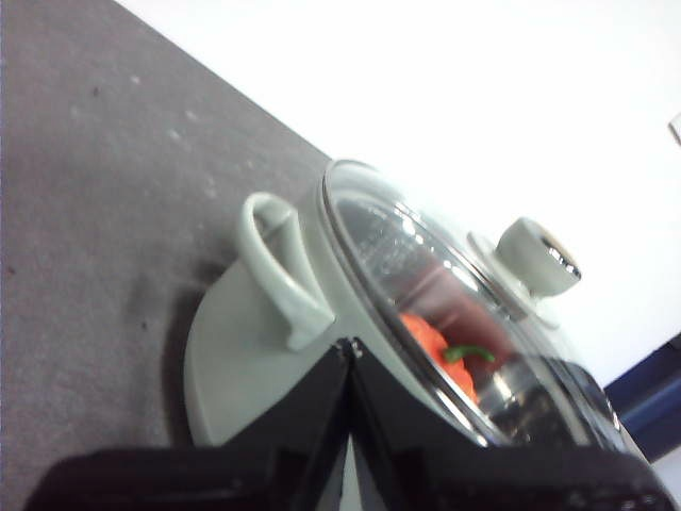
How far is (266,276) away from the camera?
0.19m

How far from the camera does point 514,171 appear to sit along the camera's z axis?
915 mm

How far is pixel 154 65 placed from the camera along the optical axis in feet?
1.88

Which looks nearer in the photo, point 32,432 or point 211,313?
point 32,432

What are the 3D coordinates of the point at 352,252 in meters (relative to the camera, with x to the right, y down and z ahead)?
(0.002, -0.001, 0.206)

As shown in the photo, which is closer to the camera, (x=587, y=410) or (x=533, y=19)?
(x=587, y=410)

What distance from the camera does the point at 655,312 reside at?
1267 millimetres

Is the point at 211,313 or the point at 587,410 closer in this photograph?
the point at 211,313

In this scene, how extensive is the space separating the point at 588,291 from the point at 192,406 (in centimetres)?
112.8

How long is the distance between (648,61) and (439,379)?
34.85 inches

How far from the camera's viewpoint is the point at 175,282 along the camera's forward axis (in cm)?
33.2

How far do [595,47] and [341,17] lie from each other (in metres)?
0.42

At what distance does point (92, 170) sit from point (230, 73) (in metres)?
0.42

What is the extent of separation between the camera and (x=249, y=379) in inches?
8.48

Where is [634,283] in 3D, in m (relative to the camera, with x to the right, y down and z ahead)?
(0.688, 0.066, 1.169)

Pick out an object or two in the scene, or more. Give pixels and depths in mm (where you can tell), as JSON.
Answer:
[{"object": "knob", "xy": [535, 256], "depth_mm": 258}, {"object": "pumpkin", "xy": [434, 344]}]

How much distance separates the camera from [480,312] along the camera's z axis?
0.34 metres

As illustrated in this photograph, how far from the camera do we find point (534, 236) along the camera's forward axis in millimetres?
258
